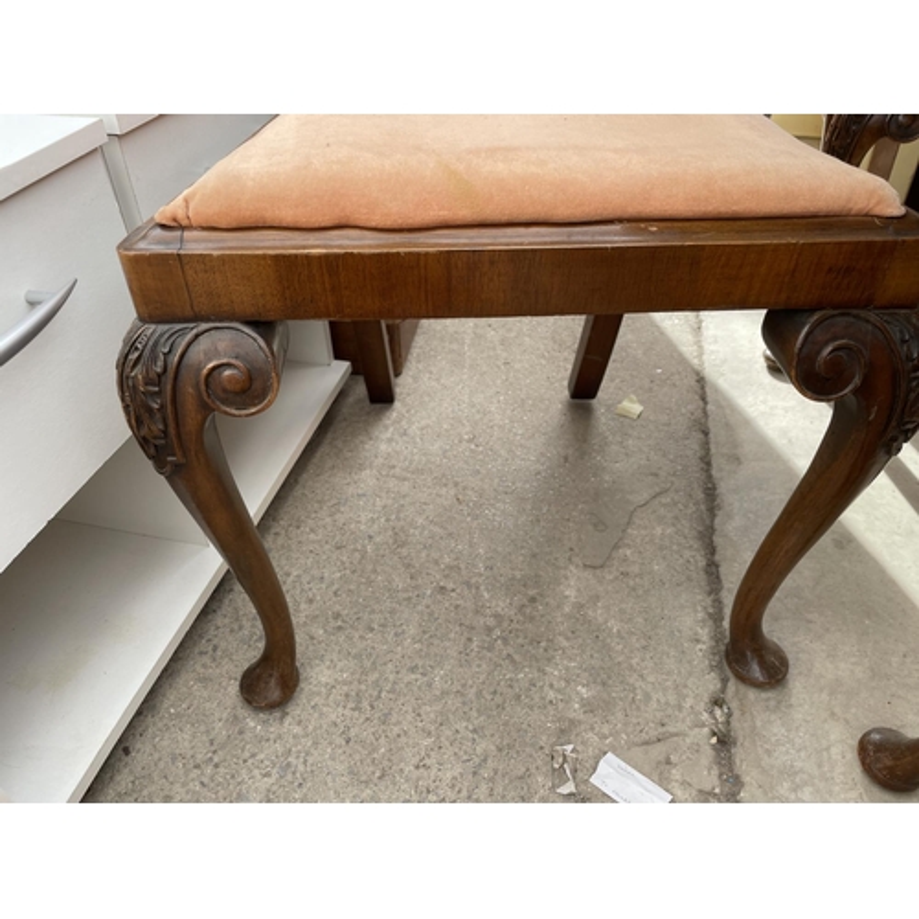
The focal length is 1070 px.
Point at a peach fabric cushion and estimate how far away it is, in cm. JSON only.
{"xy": [521, 171], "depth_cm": 68.0}
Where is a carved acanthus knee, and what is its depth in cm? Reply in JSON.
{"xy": [195, 379], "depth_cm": 70.8}
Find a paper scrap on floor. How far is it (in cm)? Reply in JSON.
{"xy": [627, 783], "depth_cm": 86.3}
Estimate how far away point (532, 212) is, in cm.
67.7
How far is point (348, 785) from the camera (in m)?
0.863
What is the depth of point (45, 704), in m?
0.865
